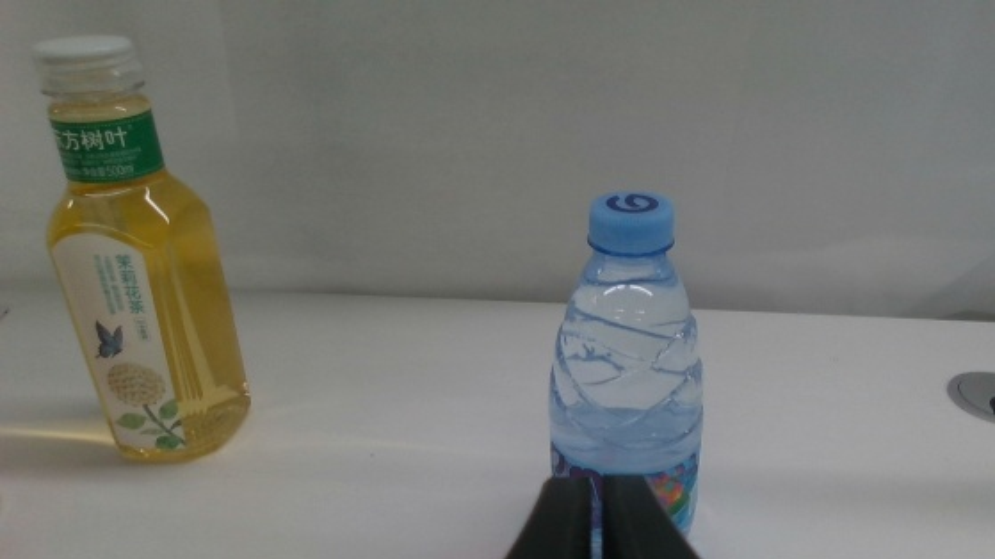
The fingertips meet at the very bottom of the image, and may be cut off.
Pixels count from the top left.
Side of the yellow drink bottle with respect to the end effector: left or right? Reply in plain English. To reach the yellow drink bottle, the hand has to go left.
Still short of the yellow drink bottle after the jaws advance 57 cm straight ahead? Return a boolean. False
